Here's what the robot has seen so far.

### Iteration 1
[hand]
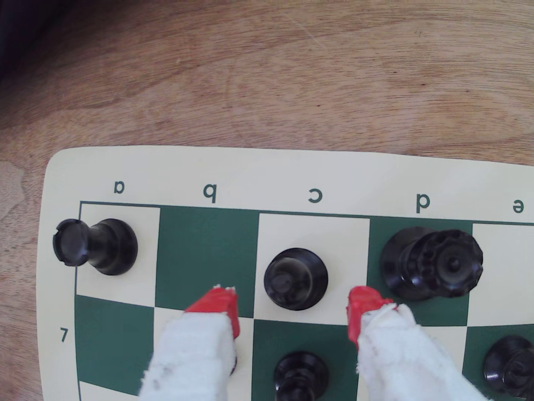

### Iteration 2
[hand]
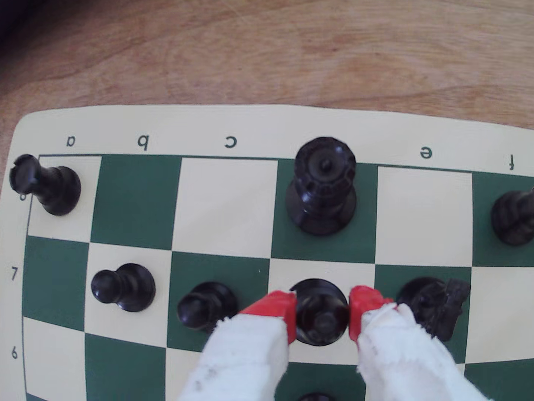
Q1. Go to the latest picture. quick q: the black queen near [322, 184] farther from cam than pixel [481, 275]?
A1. Nope.

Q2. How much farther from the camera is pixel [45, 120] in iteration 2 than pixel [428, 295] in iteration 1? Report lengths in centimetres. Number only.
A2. 4.8

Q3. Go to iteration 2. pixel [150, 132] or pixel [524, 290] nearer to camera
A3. pixel [524, 290]

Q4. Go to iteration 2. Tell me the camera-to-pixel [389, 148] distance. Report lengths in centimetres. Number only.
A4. 16.9

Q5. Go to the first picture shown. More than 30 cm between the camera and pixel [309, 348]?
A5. Nope.

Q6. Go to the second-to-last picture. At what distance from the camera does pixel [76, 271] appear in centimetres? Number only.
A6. 16.8

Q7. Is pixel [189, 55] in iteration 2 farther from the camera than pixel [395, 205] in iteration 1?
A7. Yep.

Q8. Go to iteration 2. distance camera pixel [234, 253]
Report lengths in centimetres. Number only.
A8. 16.6

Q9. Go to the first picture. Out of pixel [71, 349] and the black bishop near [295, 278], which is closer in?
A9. black bishop near [295, 278]

